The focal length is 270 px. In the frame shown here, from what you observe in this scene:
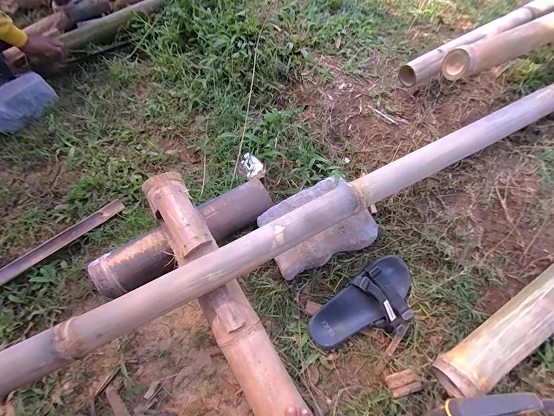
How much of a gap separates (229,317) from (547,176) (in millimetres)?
813

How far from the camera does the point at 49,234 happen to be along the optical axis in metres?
0.73

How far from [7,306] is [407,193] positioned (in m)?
1.02

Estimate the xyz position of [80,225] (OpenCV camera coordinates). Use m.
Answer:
(-0.531, 0.047, 0.723)

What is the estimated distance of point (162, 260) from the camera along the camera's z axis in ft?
2.02

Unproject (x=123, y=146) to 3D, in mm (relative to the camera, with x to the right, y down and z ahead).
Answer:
(-485, -193, 847)

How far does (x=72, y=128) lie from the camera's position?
846 mm

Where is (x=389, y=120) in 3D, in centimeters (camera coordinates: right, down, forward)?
(31.8, -24.7, 75.9)

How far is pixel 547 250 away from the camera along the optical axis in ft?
1.90

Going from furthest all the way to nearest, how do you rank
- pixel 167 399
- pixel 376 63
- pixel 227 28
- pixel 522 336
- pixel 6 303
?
pixel 227 28, pixel 376 63, pixel 6 303, pixel 167 399, pixel 522 336

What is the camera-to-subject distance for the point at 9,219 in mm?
745

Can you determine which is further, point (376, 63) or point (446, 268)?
point (376, 63)

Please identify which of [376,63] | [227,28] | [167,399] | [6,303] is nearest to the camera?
[167,399]

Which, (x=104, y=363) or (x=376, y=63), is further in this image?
(x=376, y=63)

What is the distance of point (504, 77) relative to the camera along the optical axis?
30.87 inches

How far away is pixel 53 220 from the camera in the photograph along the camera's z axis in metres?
0.74

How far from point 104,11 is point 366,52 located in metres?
1.08

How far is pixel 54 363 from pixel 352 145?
0.79 m

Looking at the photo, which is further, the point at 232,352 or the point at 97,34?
the point at 97,34

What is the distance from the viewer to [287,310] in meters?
0.64

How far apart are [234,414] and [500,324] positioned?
531mm

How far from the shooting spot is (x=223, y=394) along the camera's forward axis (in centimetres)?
57.5

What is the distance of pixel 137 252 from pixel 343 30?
37.33 inches
